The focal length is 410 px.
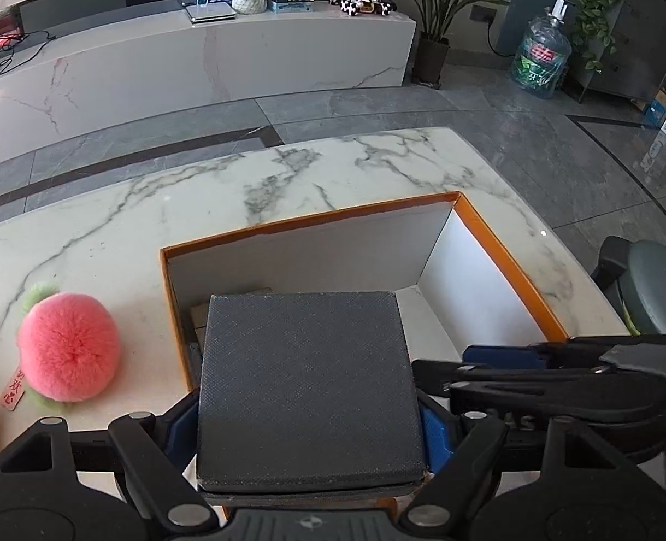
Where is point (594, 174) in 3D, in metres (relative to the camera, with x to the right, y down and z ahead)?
(1.111, -0.424, 1.447)

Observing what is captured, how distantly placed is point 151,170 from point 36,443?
1.114m

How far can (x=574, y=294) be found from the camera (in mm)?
408

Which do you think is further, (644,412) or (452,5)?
(452,5)

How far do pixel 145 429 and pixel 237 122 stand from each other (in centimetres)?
128.5

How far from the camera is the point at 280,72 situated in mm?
1305

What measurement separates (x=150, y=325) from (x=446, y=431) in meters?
0.279

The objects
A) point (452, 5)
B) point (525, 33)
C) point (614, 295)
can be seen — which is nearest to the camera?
point (614, 295)

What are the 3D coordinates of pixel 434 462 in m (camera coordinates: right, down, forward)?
(0.029, 0.052, 0.101)

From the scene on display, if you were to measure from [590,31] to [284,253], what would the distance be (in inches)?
95.61

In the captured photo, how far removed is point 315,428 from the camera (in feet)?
0.354

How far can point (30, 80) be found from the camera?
0.886 metres

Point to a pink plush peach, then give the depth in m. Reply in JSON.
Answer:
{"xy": [71, 350], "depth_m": 0.228}

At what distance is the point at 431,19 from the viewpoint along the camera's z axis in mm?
1433

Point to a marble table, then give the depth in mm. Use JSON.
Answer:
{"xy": [90, 246], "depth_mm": 354}

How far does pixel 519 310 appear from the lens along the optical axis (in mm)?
255

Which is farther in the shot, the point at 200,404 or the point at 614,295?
the point at 614,295

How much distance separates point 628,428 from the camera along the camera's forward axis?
0.316ft

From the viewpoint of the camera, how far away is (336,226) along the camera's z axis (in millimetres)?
264

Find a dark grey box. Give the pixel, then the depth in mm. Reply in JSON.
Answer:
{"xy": [308, 388], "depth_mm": 114}

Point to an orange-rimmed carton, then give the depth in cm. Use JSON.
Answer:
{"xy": [308, 222], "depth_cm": 25.0}
